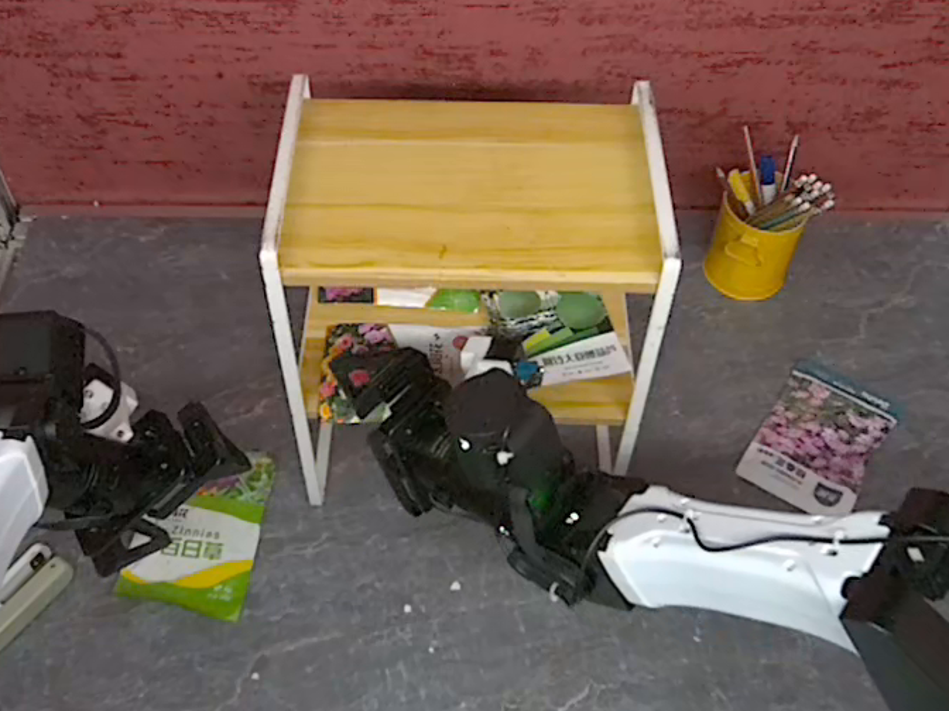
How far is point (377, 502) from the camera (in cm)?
98.7
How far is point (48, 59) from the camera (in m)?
1.106
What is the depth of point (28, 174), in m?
1.232
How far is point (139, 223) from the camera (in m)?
1.225
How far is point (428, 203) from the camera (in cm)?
77.6
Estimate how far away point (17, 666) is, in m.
0.887
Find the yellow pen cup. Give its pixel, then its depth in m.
(754, 248), 1.088 m
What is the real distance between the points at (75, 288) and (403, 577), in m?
0.517
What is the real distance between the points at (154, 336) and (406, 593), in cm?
41.3
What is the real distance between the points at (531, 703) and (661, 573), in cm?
31.3
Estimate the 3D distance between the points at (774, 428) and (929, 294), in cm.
29.9
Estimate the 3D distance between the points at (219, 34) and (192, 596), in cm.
56.7
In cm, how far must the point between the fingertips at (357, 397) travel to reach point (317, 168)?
19.4
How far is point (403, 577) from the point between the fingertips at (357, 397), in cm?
19.6
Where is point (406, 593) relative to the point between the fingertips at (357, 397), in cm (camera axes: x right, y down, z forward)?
3.8, 18.5, 7.3
